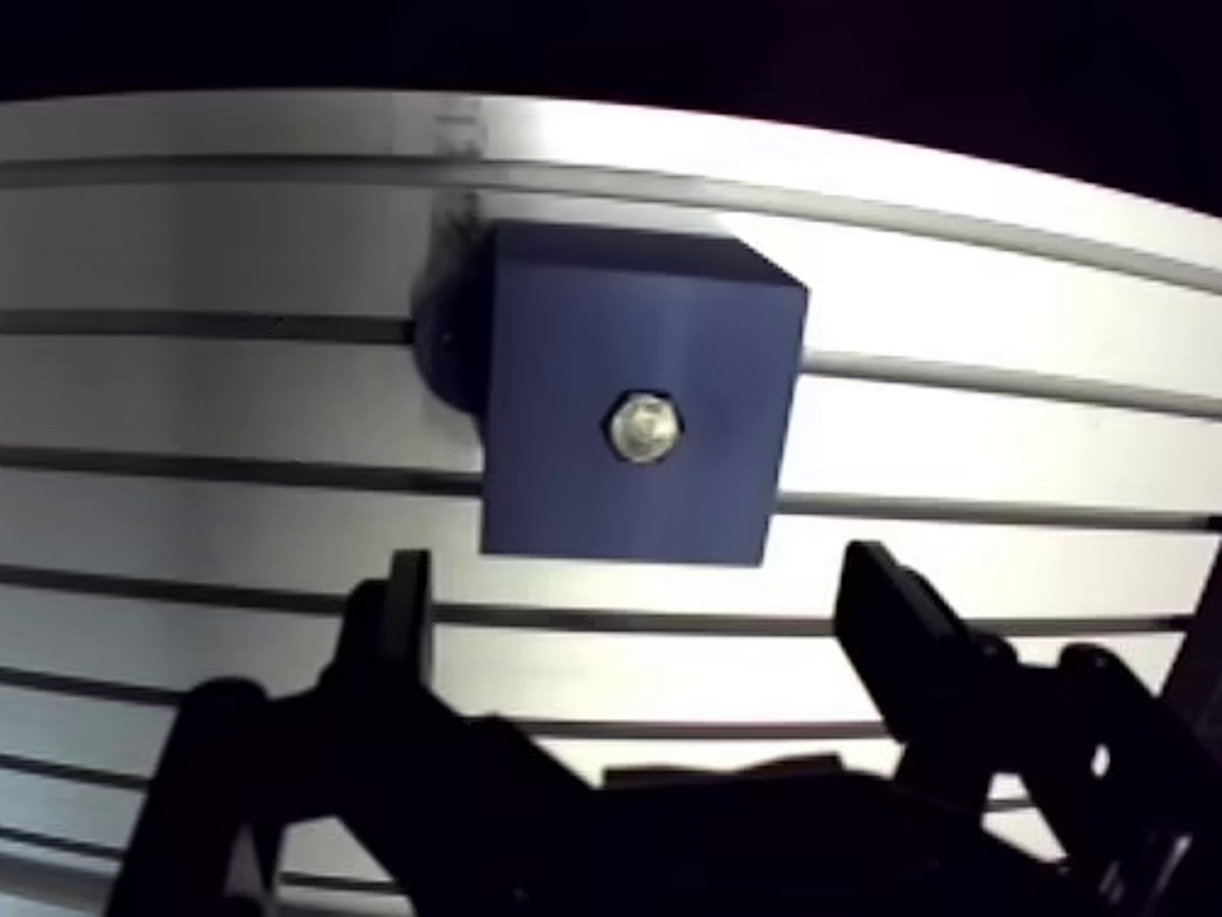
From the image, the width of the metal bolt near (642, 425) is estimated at 1.8 centimeters.
